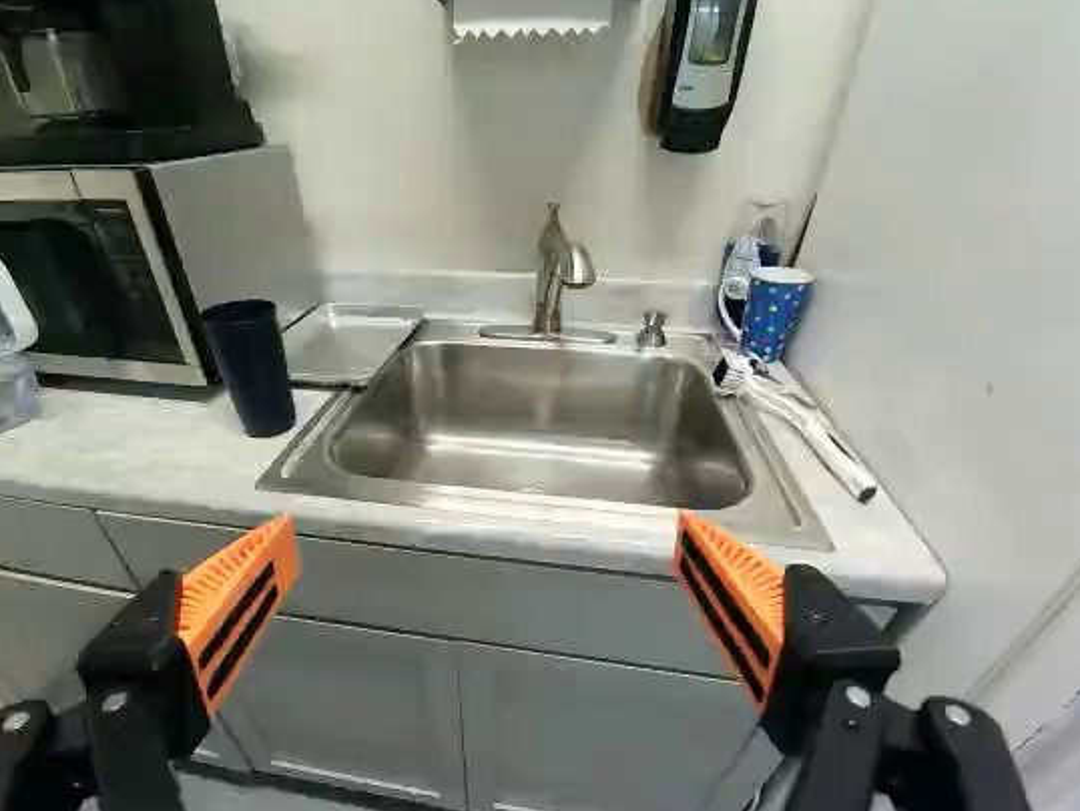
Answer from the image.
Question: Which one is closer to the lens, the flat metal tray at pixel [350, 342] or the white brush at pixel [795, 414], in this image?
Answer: The white brush

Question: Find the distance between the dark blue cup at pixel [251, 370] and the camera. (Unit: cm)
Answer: 56.1 centimetres

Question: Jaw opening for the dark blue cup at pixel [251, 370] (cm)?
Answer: 7.7 centimetres

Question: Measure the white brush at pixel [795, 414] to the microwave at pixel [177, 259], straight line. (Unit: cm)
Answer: 81.0 centimetres

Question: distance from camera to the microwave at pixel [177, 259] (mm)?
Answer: 588 millimetres

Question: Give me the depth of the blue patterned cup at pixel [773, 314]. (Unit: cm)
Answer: 71.9 centimetres

